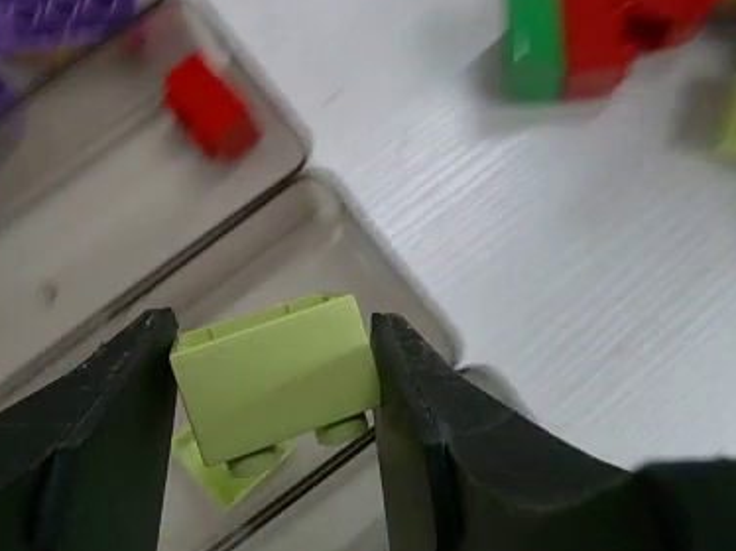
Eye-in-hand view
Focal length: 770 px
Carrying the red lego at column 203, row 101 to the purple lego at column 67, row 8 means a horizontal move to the left in the frame.
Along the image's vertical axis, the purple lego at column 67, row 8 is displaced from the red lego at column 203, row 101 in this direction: up.
